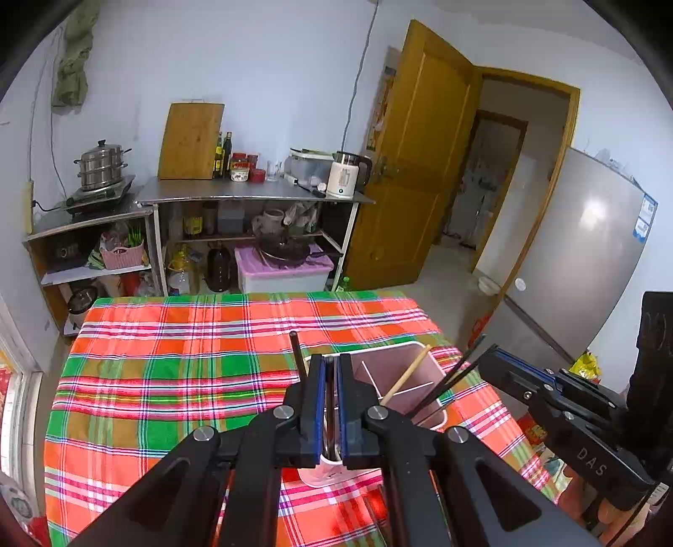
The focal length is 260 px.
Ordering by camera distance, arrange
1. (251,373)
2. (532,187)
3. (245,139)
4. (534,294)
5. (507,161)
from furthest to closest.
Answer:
(507,161) → (532,187) → (245,139) → (534,294) → (251,373)

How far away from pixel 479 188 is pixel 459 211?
1.849ft

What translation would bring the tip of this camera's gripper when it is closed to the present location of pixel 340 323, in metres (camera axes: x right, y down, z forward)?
(0.014, 0.023, 0.381)

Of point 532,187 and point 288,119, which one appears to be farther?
point 532,187

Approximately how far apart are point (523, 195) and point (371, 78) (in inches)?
78.52

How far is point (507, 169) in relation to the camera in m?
2.548

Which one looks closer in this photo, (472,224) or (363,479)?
(363,479)

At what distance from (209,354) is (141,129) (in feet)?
4.605

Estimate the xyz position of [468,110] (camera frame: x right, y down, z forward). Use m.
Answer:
(0.998, -1.360, 1.362)

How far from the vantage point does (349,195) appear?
4.216 ft

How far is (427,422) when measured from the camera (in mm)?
257

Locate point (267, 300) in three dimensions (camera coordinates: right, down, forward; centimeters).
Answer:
(-13.5, 1.2, 51.8)

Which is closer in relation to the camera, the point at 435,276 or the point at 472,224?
the point at 435,276

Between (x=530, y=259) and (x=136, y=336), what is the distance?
4.367 feet

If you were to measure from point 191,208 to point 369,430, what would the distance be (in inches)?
58.51

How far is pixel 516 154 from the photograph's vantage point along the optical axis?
1.992 meters

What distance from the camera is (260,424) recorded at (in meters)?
0.073

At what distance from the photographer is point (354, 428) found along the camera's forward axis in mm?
75

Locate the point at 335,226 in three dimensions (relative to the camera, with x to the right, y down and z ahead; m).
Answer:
(0.008, -0.428, 1.590)

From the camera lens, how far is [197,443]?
0.200 feet

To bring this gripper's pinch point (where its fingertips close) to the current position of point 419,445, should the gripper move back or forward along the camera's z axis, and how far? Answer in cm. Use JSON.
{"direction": "back", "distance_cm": 6.7}

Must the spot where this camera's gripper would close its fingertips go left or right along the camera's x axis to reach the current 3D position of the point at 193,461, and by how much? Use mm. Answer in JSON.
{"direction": "left", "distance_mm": 39}

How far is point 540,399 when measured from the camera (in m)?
0.100

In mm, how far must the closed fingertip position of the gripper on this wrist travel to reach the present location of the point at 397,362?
178

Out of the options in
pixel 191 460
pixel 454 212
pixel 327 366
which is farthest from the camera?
pixel 454 212

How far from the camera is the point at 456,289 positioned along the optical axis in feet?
7.812

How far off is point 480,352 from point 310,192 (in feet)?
3.959
